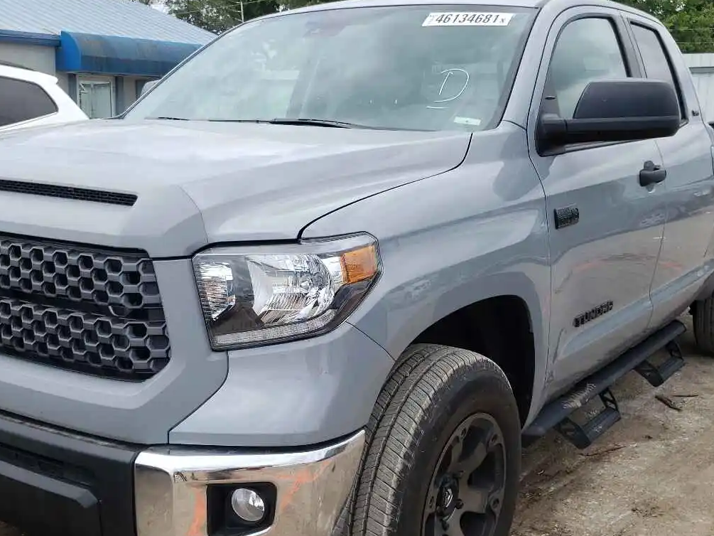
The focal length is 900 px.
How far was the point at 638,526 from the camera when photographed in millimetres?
3394

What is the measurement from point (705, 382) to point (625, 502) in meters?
1.97

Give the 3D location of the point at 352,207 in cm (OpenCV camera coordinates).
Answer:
(-1, -15, 221)

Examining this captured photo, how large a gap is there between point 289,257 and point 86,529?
780mm

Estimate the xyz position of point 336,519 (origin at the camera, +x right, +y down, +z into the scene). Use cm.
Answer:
(-5, 59, 208)

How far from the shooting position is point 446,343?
2776 mm

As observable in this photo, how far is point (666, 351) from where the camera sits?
490 cm

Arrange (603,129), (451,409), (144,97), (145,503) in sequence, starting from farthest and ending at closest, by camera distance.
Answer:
(144,97)
(603,129)
(451,409)
(145,503)

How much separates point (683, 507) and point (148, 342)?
2.50 m

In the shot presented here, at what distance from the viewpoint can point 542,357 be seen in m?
2.95

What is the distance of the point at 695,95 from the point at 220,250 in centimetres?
356

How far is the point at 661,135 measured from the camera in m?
3.22

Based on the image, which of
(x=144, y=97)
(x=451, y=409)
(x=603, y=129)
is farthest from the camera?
(x=144, y=97)

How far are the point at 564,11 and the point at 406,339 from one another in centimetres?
183

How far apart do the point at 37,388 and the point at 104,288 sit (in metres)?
0.30

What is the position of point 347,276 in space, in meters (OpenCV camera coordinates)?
(-0.02, 0.02, 2.08)

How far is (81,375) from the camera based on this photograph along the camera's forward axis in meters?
2.08

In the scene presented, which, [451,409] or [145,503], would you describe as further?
[451,409]

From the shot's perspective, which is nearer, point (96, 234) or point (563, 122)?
point (96, 234)

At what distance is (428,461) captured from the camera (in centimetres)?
226

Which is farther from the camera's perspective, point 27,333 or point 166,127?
point 166,127

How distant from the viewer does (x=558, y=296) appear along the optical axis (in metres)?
2.99

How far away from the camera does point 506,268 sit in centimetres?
264
